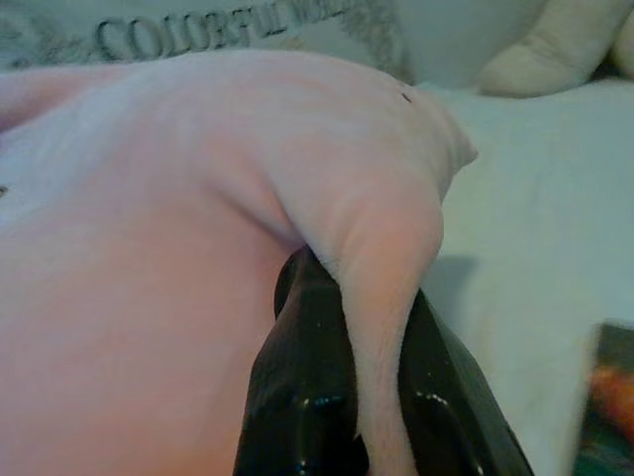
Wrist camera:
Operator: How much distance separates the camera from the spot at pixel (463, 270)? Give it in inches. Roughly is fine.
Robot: 17 inches.
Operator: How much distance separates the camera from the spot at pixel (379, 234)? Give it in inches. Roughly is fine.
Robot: 3 inches.
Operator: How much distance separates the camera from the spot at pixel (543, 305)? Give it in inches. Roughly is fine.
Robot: 14 inches.
